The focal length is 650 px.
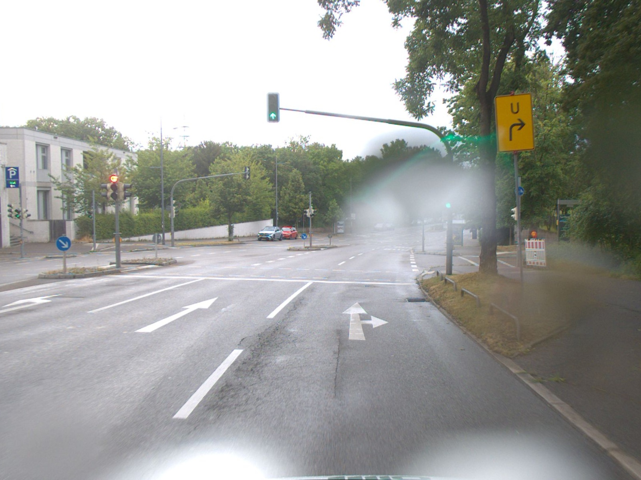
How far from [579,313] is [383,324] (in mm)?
3341

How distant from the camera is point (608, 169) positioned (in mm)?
22104

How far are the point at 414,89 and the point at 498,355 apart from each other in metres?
14.2

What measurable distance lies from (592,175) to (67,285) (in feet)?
60.0

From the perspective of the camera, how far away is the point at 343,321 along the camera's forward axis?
443 inches

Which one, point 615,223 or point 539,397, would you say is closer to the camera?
point 539,397

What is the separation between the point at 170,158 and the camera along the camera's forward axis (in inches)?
2663

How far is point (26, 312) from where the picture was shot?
11893mm

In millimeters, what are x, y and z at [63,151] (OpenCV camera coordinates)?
(-23052, -7592, 59115)

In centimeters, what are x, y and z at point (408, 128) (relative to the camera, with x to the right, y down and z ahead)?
(310, -379, 2281)

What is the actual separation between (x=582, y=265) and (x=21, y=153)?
144 feet

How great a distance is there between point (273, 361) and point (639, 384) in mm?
4054

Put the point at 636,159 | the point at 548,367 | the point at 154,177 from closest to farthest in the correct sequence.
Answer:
the point at 548,367
the point at 636,159
the point at 154,177

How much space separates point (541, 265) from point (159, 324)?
17.7m

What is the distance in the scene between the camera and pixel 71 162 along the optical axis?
200 feet

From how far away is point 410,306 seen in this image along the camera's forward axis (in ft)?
46.1

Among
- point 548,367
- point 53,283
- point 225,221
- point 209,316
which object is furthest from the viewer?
point 225,221

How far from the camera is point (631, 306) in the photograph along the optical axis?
1211 centimetres

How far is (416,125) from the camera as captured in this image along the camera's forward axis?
22.8 meters

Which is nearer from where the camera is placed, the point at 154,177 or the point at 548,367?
the point at 548,367

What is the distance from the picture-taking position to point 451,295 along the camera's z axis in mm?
14213

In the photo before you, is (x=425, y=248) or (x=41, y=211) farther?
(x=41, y=211)

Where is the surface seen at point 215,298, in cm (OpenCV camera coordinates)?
(-238, 125, 1473)
